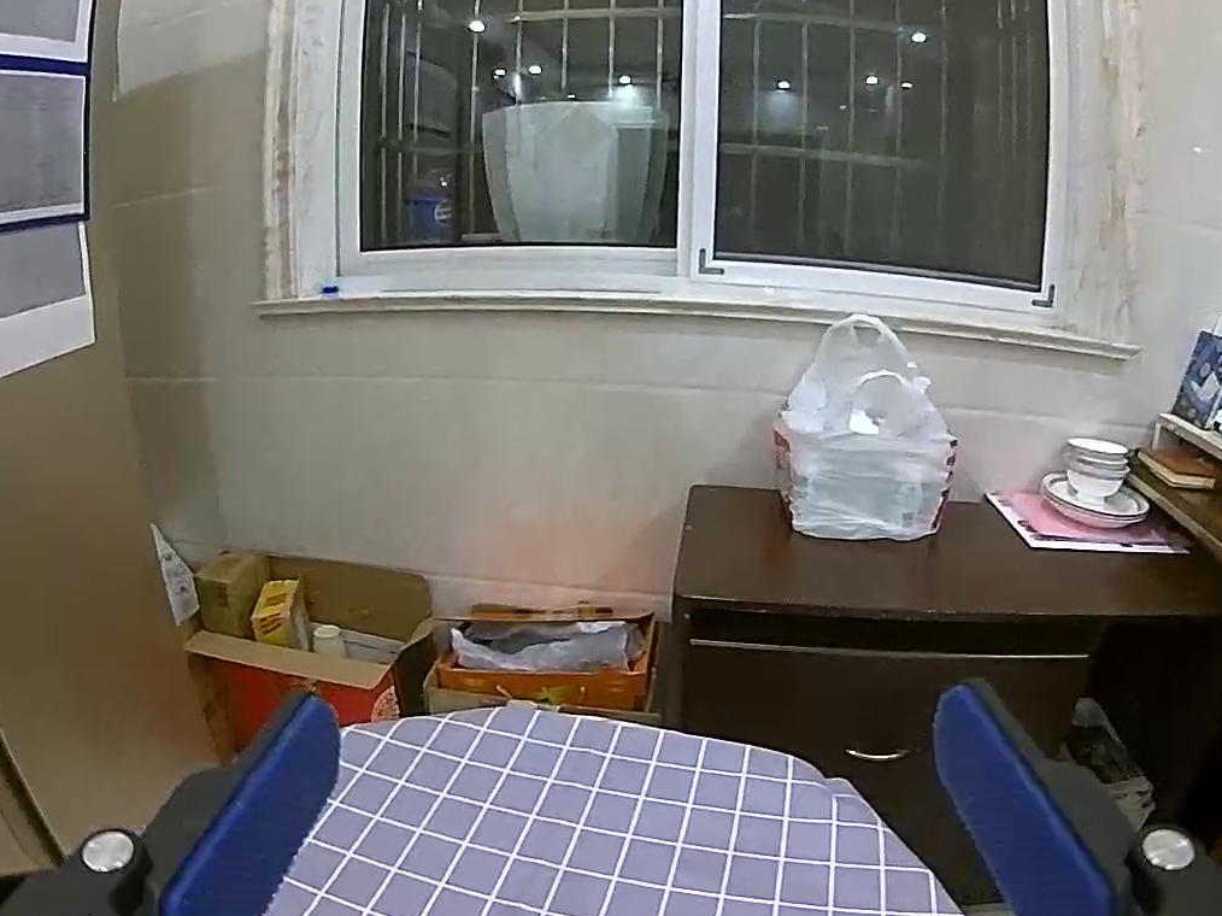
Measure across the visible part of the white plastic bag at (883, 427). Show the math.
Physical span ≈ 25.2 cm
Endpoints: (776, 425), (948, 429)
Span in the image = √((948 − 776)² + (429 − 425)²) = 172 px
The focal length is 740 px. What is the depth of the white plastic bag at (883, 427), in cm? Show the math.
Depth = focal length × physical span / span in the image = 740 × 25.2 / 172 = 108.4 cm
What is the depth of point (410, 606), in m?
1.438
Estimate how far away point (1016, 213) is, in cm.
115.3
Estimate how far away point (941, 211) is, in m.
1.177
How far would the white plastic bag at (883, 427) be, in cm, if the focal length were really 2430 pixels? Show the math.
Depth = focal length × physical span / span in the image = 2430 × 25.2 / 172 = 356.0 cm
